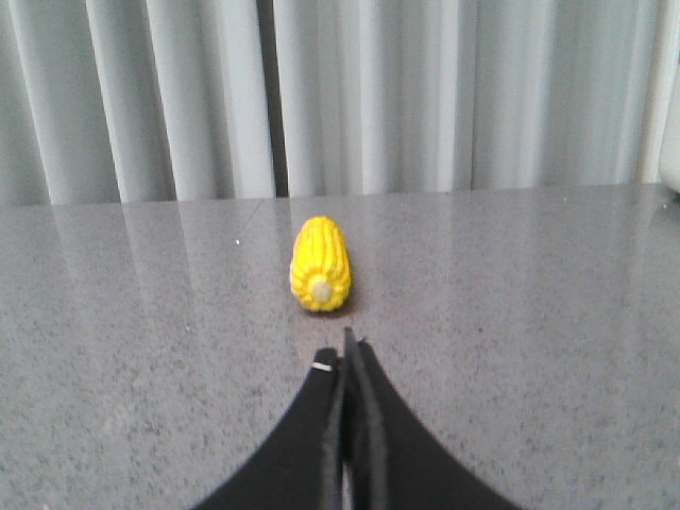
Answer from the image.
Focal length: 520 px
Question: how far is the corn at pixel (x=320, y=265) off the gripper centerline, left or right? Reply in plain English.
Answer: The side-to-side move that centers the gripper on the corn at pixel (x=320, y=265) is 1.8 cm to the left.

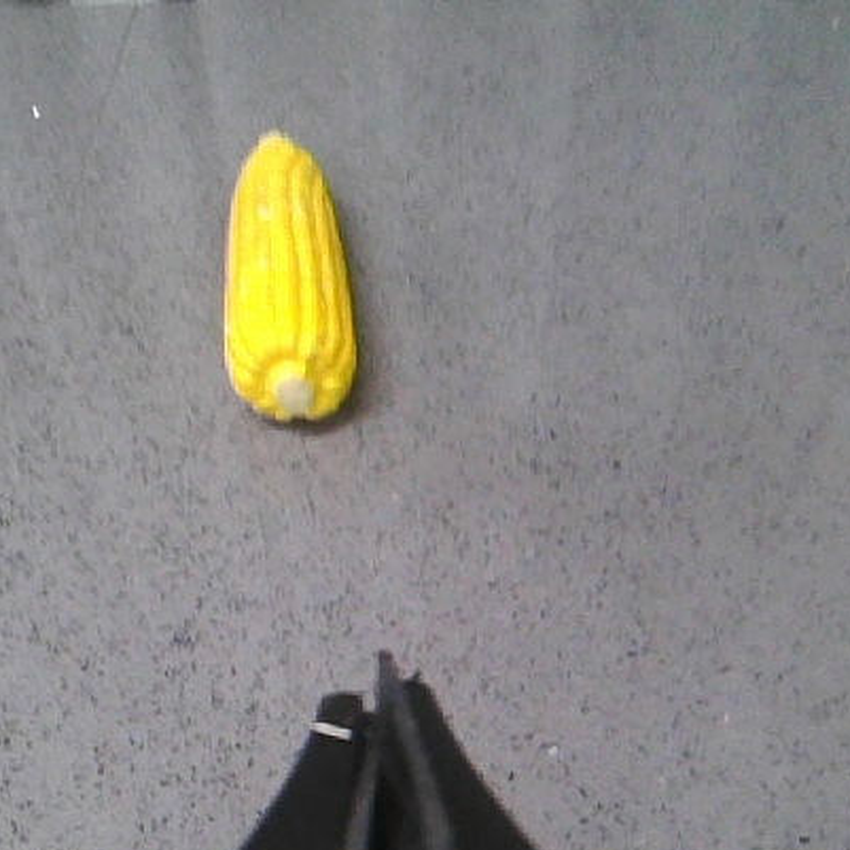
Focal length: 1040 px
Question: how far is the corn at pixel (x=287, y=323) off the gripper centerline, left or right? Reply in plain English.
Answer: The side-to-side move that centers the gripper on the corn at pixel (x=287, y=323) is 3.2 cm to the left.

